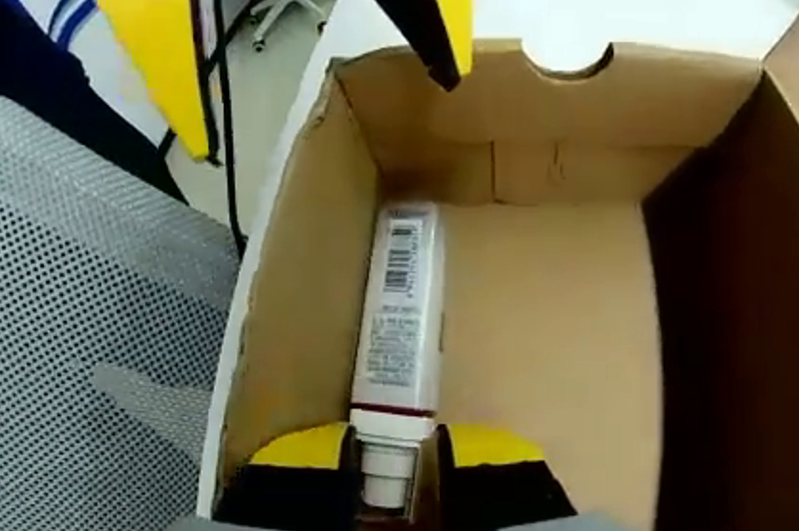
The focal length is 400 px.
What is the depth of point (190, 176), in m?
1.341
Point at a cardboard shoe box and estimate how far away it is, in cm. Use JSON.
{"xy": [691, 289], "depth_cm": 13.6}
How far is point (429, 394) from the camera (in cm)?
12.8
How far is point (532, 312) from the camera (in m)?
0.155
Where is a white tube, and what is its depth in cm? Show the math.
Pixel: (394, 398)
Edges: (358, 351), (440, 361)
Size in the image = sqrt((440 - 358)**2 + (361 - 351)**2) = 83 px
True size ~ 2.8 cm
Depth = focal length * true size / size in the image = 400 * 2.8 / 83 = 13.5 cm
